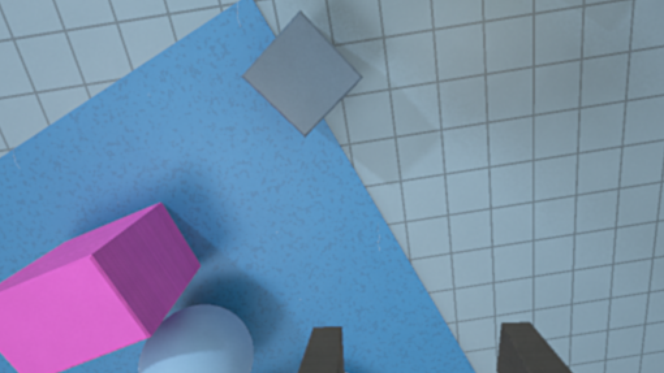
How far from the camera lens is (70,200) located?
0.833 feet

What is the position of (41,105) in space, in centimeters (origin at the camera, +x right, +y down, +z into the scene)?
(-16.8, -4.6, 23.9)

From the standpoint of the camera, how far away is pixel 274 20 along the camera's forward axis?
22.1 cm

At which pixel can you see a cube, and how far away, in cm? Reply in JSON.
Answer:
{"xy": [302, 74], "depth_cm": 18.7}

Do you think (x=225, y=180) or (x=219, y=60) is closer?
(x=219, y=60)

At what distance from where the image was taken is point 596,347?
28.2cm

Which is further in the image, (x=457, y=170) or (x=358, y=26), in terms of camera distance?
(x=457, y=170)

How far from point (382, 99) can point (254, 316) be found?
174 millimetres

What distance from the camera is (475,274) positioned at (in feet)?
0.871

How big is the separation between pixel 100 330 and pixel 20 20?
173 mm

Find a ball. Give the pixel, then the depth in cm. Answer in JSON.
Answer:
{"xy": [195, 361], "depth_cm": 21.7}

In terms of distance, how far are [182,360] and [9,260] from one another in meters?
0.145

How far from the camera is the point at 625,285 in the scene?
265mm

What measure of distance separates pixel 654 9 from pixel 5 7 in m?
0.360

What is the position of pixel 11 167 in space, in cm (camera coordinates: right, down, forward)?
(-19.3, -1.1, 24.8)

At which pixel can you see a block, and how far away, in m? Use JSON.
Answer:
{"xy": [87, 295], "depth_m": 0.188}

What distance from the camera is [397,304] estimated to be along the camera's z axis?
0.271 metres

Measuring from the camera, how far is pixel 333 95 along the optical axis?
0.190 m

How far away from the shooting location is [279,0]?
218 millimetres
